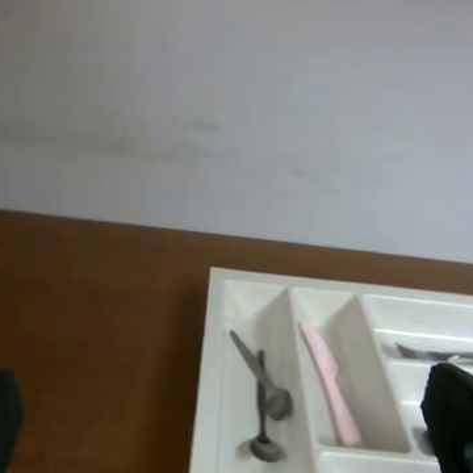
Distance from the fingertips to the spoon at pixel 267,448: 29.9 cm.
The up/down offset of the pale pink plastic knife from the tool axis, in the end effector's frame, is 25.9 cm down.
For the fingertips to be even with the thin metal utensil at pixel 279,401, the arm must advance 21.8 cm.
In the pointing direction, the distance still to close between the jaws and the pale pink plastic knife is 19.8 cm.
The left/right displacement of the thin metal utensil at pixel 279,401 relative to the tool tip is 5.0 cm right.
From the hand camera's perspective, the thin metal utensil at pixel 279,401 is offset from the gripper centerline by 23.9 cm down.
